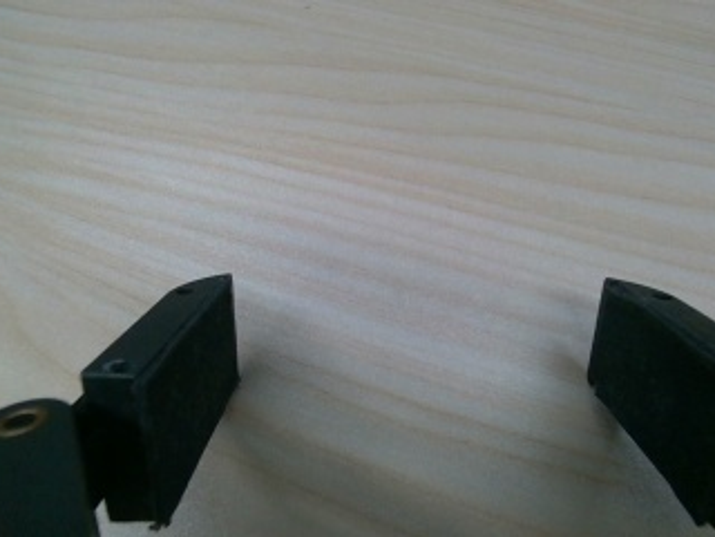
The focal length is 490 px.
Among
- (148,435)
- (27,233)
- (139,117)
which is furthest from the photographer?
(139,117)

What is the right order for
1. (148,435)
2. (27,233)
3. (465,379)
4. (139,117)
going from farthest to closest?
(139,117) → (27,233) → (465,379) → (148,435)

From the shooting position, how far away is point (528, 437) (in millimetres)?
96

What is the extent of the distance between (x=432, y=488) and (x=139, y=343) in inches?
2.34

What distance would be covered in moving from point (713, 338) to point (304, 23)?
150 mm

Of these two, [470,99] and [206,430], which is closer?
[206,430]

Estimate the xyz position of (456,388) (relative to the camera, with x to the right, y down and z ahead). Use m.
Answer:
(0.021, 0.025, 0.101)

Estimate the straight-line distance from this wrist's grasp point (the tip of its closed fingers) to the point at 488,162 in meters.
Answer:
0.048

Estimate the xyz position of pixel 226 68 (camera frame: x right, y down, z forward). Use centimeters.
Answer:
(-4.1, -6.3, 15.2)

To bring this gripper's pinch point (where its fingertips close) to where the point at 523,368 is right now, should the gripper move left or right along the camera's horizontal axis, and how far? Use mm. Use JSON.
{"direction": "right", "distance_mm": 25}

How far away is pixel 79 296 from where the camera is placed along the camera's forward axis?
0.371ft

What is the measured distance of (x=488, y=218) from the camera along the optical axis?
0.123m

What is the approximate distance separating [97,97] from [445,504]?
0.478 ft

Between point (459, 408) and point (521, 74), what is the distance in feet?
0.348

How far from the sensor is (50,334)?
0.355 ft

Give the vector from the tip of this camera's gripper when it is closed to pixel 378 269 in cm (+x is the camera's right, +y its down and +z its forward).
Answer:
(-0.6, -0.6, 0.3)

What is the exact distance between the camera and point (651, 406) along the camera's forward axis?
72mm

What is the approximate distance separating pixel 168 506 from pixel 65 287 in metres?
0.070

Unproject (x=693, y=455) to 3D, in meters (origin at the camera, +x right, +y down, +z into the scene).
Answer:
(0.045, 0.025, 0.064)

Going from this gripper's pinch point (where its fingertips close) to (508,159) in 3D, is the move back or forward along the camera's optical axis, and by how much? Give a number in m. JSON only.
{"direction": "forward", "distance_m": 0.020}

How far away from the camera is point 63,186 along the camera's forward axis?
12.9 cm

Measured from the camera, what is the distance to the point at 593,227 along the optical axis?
12.1 centimetres

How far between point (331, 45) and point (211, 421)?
0.126m

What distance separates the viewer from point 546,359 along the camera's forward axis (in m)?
0.104

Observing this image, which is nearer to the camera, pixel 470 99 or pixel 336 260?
pixel 336 260

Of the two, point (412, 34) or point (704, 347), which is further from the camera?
point (412, 34)

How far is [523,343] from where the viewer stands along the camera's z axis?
106mm
